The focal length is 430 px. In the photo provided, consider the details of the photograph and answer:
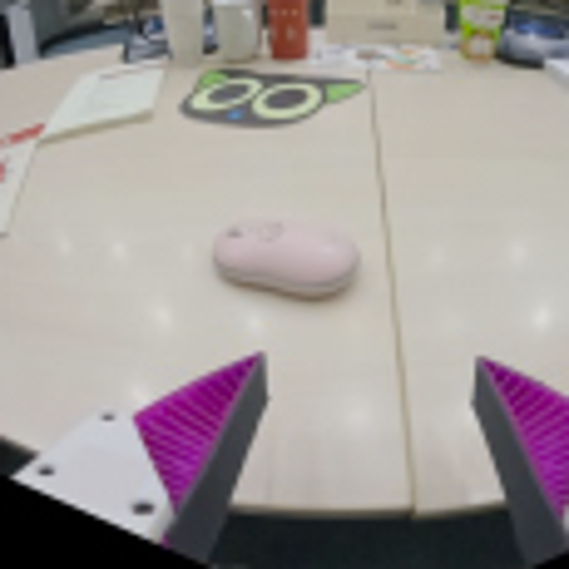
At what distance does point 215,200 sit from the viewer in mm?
382

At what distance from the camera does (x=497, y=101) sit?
0.483 metres

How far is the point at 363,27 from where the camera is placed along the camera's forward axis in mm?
650

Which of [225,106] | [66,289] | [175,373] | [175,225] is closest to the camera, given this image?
[175,373]

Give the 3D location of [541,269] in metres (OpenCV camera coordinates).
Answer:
(0.191, -0.005, 0.285)

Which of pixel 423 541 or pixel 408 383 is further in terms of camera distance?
pixel 423 541

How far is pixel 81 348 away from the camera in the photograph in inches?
11.07

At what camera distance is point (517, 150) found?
0.398m

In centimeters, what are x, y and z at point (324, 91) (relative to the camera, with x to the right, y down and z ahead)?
(4.6, -25.1, 52.6)

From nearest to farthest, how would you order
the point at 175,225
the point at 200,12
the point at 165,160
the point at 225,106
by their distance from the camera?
the point at 175,225 → the point at 165,160 → the point at 225,106 → the point at 200,12

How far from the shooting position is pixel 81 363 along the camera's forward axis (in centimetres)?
27.2

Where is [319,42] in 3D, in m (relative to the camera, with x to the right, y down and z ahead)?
(0.049, -0.431, 0.691)

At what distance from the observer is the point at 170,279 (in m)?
0.320

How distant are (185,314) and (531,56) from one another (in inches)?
26.33

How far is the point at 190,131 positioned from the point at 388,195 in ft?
0.843

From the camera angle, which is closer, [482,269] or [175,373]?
[175,373]

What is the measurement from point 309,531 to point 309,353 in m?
0.843

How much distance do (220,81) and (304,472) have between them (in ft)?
1.785

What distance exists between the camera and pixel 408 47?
25.40 inches

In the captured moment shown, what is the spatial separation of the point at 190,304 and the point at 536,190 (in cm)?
32.0

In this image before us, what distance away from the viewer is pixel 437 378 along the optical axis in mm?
242

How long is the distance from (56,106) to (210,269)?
19.95 inches

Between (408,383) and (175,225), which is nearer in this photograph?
(408,383)
